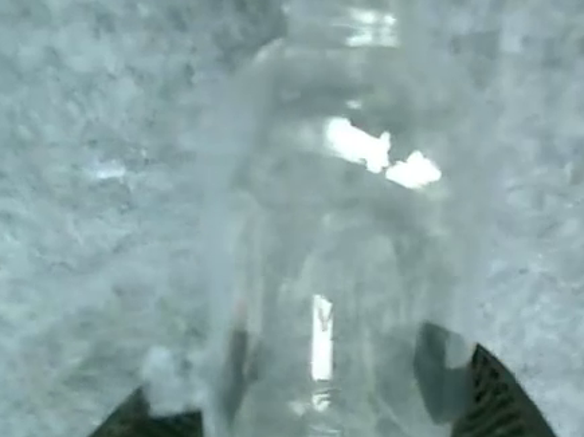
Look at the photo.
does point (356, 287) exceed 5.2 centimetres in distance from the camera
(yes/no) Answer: yes
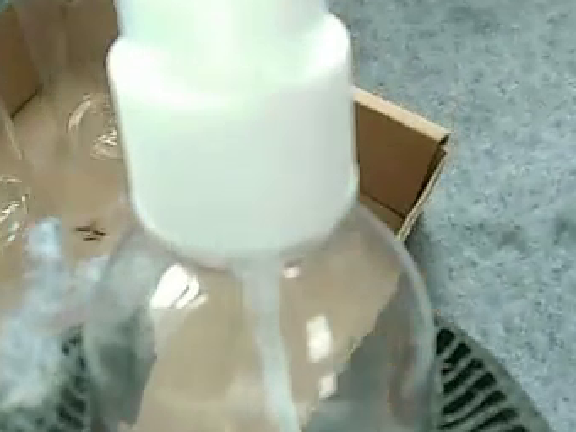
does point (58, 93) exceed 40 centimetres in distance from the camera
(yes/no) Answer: no
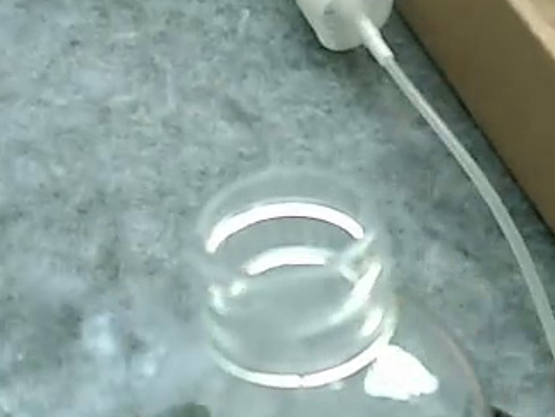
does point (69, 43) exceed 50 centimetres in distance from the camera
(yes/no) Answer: no
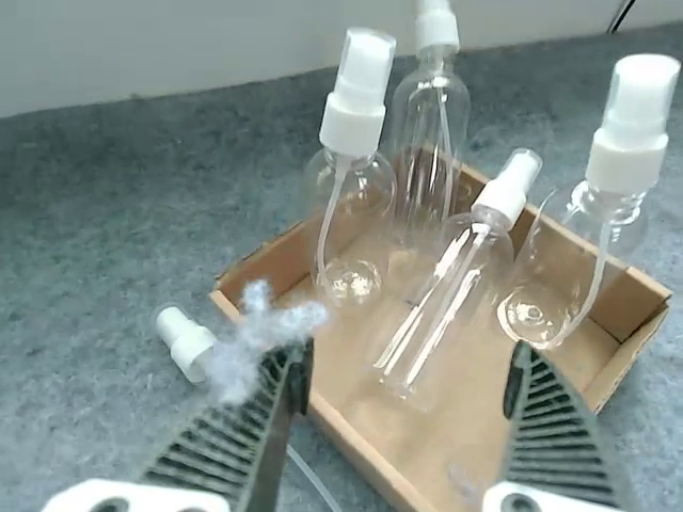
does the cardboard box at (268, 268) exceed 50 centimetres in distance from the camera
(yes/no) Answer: no
